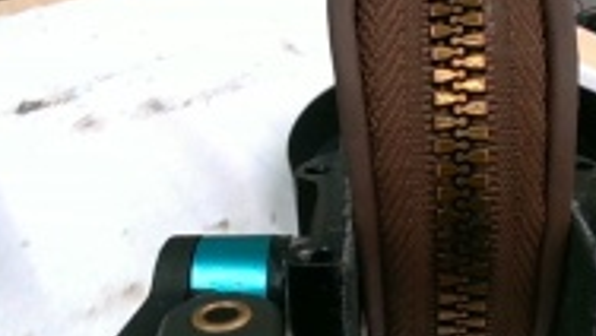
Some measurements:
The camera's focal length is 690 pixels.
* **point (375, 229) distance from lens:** 88 mm.
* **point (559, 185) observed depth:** 86 mm.
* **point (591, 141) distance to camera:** 330 mm.
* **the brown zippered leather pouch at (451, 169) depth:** 85 mm.
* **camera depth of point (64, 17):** 524 mm.
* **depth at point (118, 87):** 434 mm.
